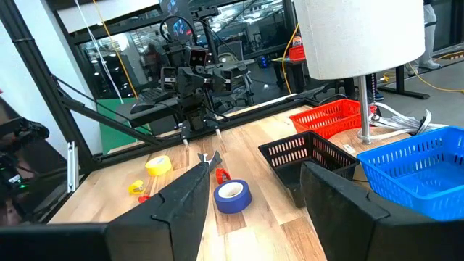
Width of the blue tape roll please.
=> 0.056 m
